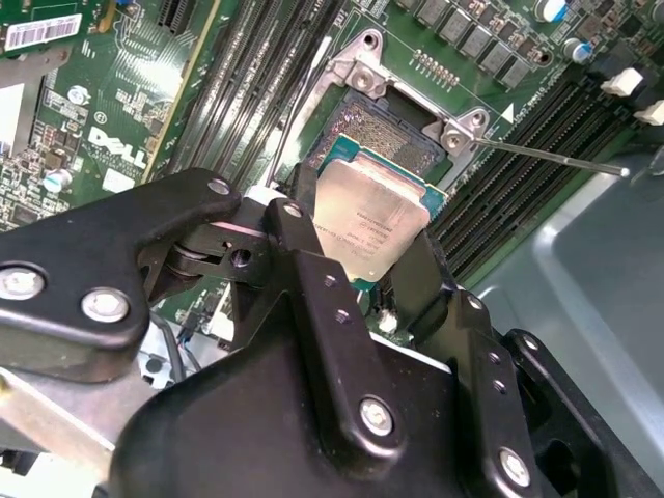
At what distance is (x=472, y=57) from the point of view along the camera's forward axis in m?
0.156

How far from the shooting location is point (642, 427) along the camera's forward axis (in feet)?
0.417

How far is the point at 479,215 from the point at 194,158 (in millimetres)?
135

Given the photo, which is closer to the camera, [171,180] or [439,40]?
[171,180]

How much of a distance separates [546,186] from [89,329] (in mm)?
190

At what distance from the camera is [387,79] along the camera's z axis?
0.531 feet

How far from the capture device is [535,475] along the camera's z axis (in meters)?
0.068

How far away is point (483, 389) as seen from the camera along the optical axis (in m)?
0.081

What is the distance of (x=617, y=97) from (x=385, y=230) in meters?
0.104

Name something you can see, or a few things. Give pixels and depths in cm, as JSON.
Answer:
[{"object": "open square socket", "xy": [400, 134], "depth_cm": 17.7}, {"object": "cpu", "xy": [368, 218], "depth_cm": 14.7}]

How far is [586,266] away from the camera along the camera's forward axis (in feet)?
0.574

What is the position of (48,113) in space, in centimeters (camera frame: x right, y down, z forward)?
(-12.3, -5.8, 17.7)

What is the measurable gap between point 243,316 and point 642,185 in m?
0.171

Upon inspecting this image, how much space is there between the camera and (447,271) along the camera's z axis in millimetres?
134

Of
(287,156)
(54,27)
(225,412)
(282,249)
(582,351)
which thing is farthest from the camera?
(287,156)

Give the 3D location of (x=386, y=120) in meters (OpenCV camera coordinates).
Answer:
(0.024, -0.053, 0.173)

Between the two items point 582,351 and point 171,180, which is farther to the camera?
point 582,351

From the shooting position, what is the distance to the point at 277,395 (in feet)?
0.212
